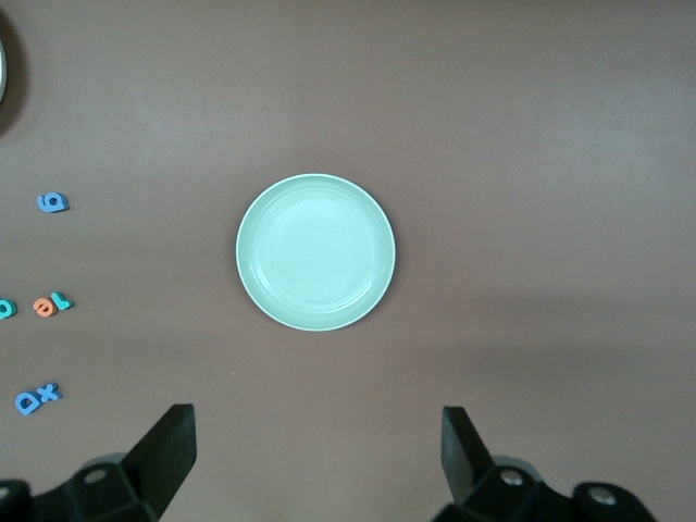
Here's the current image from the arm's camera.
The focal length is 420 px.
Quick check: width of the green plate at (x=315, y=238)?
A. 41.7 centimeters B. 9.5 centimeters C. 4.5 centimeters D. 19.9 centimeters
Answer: D
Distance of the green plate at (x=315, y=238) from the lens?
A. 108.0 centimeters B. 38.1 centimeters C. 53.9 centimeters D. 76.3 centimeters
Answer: C
